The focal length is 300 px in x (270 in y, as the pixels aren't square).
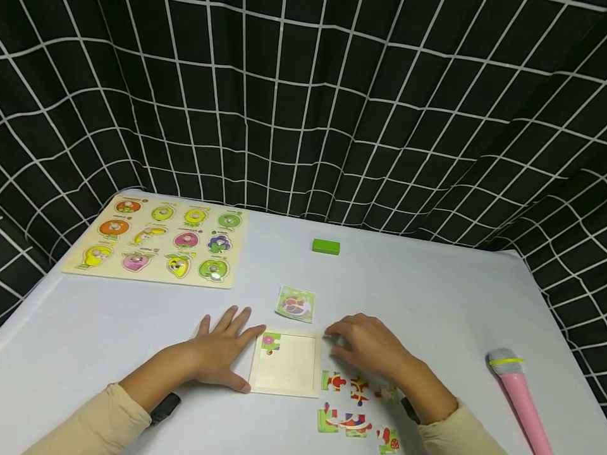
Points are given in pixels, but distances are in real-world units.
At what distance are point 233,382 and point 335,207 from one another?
1.436 feet

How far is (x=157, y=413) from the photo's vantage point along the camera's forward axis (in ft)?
1.267

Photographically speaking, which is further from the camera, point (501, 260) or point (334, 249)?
point (501, 260)

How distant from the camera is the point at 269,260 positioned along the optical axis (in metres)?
0.622

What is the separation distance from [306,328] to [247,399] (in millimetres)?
151

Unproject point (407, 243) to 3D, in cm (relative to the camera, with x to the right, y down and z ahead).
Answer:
(25.2, 4.2, 72.3)

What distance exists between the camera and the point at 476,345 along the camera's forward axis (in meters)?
0.563

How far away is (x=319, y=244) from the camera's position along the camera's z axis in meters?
0.655

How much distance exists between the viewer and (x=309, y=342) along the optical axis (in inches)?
20.45

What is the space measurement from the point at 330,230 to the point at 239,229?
20.8cm

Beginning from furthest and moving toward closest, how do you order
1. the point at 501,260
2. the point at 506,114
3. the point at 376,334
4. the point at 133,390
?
the point at 501,260, the point at 506,114, the point at 376,334, the point at 133,390

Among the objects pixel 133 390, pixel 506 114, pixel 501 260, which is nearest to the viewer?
pixel 133 390

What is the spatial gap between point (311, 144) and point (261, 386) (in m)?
0.465

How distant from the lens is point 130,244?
1.965ft

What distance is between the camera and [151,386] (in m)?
0.350

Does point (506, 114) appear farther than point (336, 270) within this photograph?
No

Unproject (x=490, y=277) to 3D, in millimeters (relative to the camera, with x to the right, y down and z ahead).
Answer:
(438, 131, 688)

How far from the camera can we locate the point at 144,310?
523 mm

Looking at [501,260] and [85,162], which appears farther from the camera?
[501,260]

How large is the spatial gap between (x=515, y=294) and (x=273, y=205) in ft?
1.961

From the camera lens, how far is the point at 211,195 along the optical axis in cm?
70.8

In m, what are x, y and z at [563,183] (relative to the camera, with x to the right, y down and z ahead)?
(0.582, -0.109, 0.653)

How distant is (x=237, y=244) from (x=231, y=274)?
3.05 inches
